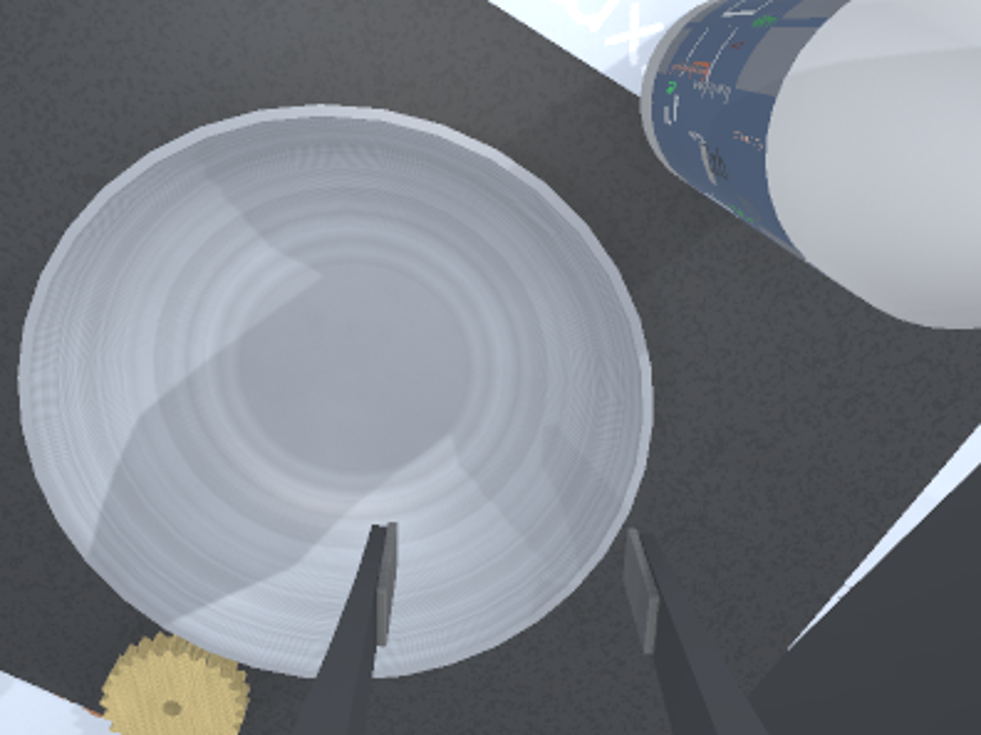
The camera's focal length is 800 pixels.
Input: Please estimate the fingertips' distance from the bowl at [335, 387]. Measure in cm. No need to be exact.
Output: 14
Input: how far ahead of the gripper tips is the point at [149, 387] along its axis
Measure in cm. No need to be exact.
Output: 12
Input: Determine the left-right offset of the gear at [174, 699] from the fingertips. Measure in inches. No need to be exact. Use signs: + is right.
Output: -5
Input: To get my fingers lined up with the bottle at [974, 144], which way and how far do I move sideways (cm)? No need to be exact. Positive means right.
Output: 6
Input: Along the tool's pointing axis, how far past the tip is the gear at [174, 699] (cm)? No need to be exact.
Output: 12
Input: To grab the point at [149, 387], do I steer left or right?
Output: left
